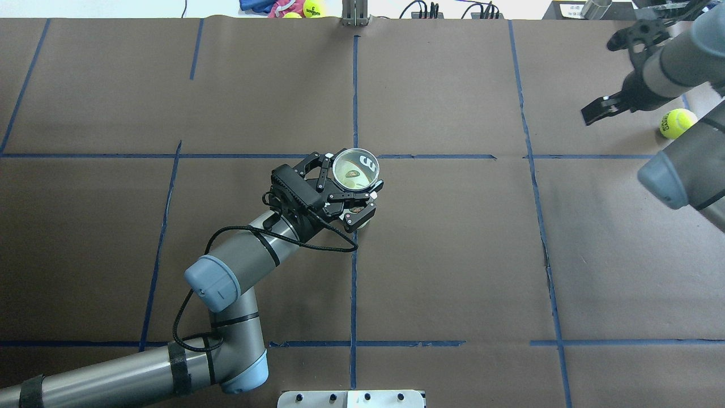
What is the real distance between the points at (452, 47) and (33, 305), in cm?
108.0
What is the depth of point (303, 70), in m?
0.98
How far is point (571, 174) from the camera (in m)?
0.89
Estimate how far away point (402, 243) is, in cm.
82.4
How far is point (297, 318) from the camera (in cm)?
77.0
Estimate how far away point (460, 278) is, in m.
0.80
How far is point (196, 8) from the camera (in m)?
1.19
